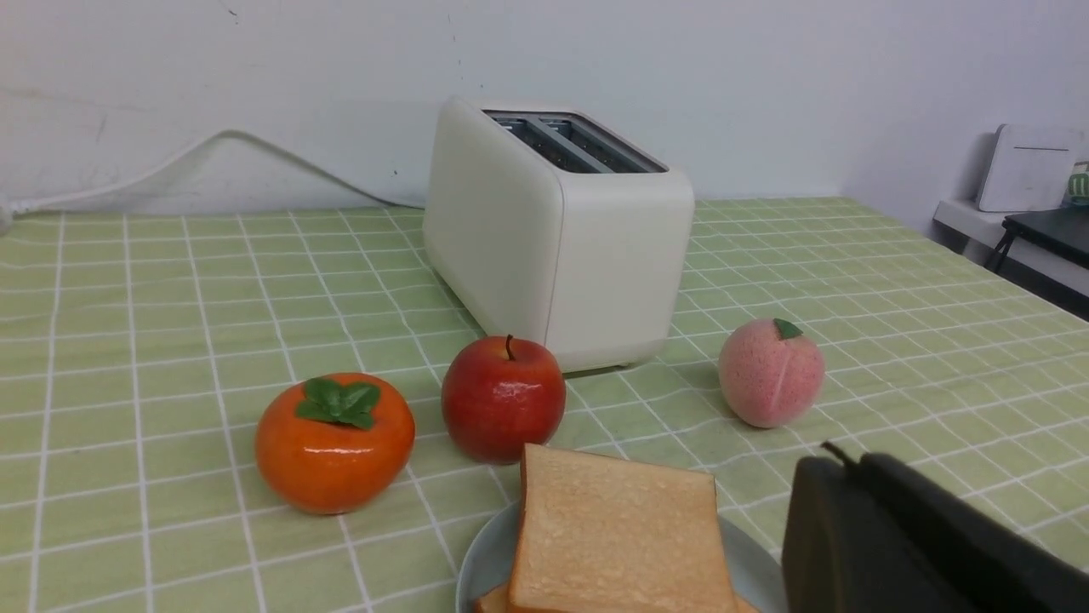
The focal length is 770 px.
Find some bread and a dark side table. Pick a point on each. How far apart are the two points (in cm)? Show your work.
Bread: pixel (618, 528), depth ~ 40.4 cm
Dark side table: pixel (1050, 234), depth ~ 118.7 cm
Offset across the image ~ 77.2 cm
Depth offset = 118.7 - 40.4 = 78.3 cm
Distance = sqrt(offset across the image**2 + depth offset**2) = sqrt(77.2**2 + 78.3**2) = 110.0 cm
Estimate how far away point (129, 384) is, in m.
0.49
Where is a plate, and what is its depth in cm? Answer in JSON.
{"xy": [752, 567], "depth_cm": 43.4}
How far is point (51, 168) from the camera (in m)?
0.67
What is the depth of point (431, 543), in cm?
41.7
